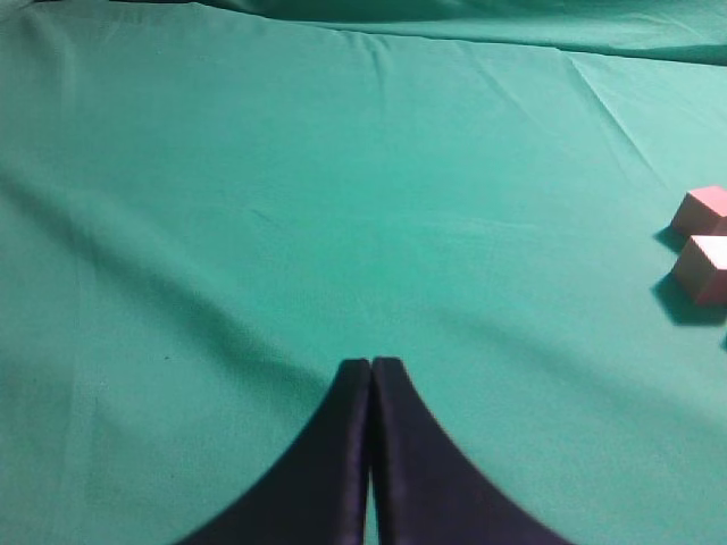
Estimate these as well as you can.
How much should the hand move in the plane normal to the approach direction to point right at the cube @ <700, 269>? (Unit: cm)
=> right: 17.6 centimeters, down: 4.3 centimeters
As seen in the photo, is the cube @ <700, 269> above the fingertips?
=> yes
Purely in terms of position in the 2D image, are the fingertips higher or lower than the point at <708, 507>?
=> higher
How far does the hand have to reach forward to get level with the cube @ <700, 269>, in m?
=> 0.177 meters
